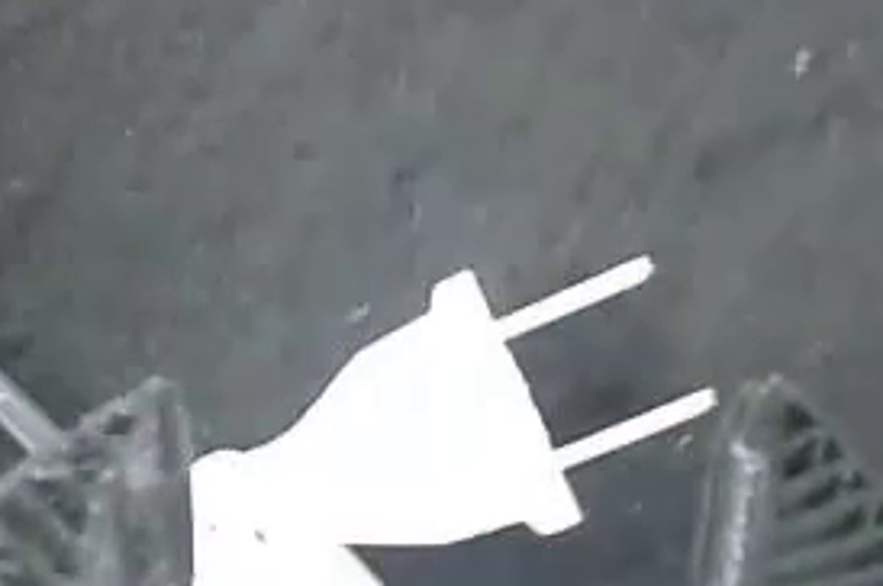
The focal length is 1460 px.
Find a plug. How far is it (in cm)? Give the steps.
Pixel: (420, 449)
Endpoints: (433, 295), (462, 538)
Apparent span = sqrt((462 - 433)^2 + (538 - 295)^2) = 245 px
True span: about 2.6 cm
Distance = focal length * true span / apparent span = 1460 * 2.6 / 245 = 15.5 cm
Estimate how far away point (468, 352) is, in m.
0.155
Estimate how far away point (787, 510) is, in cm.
11.0
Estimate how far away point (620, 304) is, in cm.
15.6
